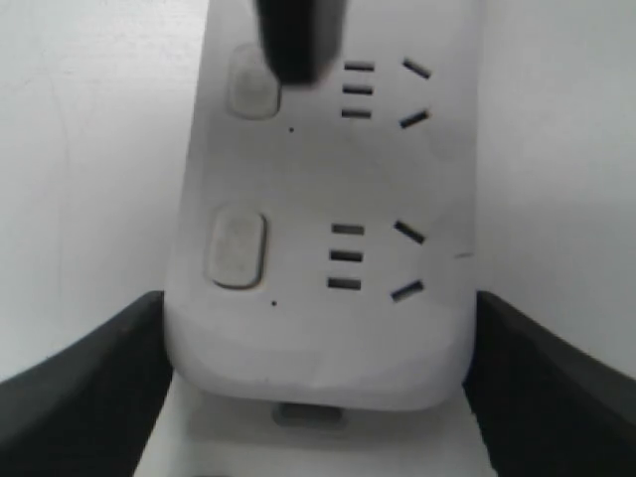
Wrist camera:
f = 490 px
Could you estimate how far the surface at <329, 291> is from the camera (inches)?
4.1 in

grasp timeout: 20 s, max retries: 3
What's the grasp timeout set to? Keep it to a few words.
20 s

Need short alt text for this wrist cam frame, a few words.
White power strip on a pale surface

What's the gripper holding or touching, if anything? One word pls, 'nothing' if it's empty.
Nothing

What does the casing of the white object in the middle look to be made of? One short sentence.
It looks like smooth white plastic.

